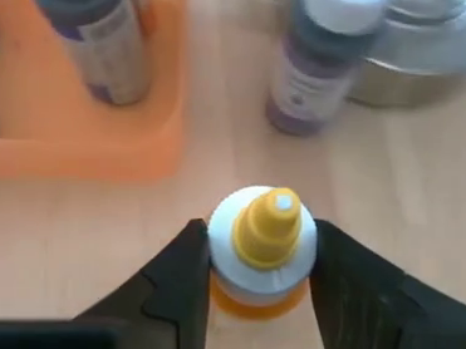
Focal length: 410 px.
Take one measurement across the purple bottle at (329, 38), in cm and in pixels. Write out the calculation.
True size ≈ 3.0 cm
Edges: (289, 21), (366, 55)
Apparent size = √((366 − 289)² + (55 − 21)²) = 84 px
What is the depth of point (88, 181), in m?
0.203
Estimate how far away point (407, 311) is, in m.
0.063
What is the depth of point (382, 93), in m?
0.205
